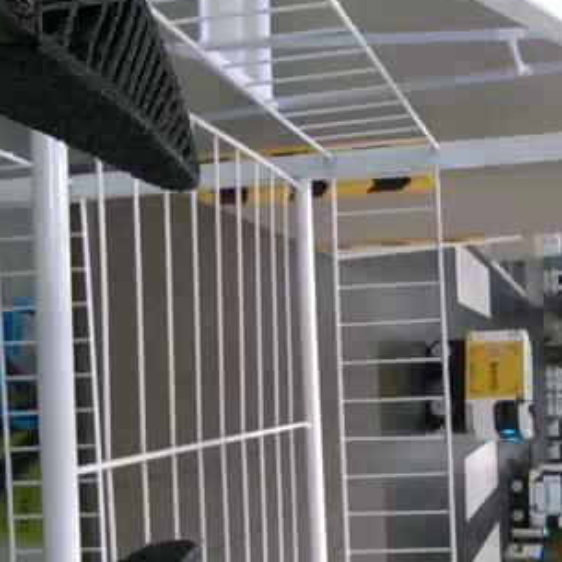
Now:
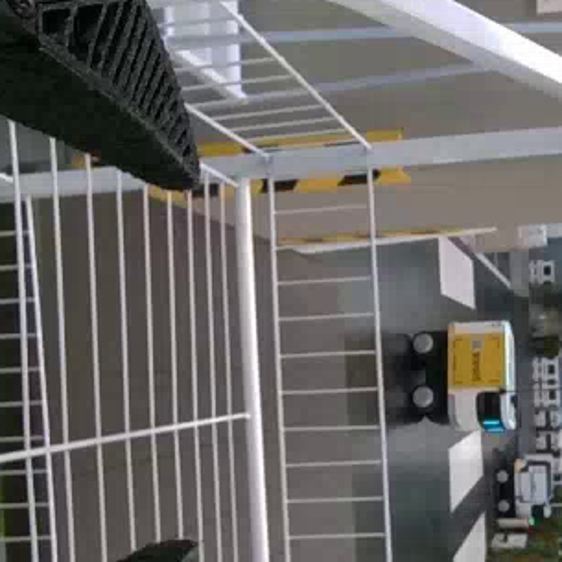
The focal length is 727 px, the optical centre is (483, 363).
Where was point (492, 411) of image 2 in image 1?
[510, 420]
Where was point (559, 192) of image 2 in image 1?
out of view
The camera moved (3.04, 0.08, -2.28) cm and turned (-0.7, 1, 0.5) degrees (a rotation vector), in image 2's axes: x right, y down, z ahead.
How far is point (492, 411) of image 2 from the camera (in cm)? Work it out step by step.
Same point in image 1: (510, 420)
Lens distortion: small
Corrected for the turn = (510, 420) rotated by (0.7, -1, -0.5) degrees = (498, 411)
Parallax in x = 498 - 492 = 6 px, too small to triangulate
Estimated depth ≈ 485.0 cm
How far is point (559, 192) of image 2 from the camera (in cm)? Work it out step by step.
Same point in image 1: out of view, so can't triangulate
Estimated depth ≈ 187.0 cm
